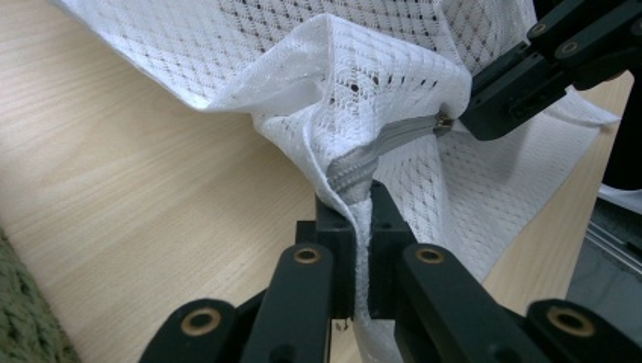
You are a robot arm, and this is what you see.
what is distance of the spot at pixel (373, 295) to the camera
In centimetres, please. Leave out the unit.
8.2

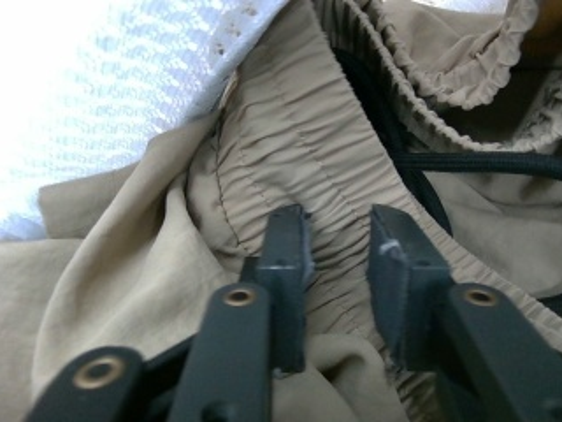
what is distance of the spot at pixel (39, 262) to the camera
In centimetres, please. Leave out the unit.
13.2

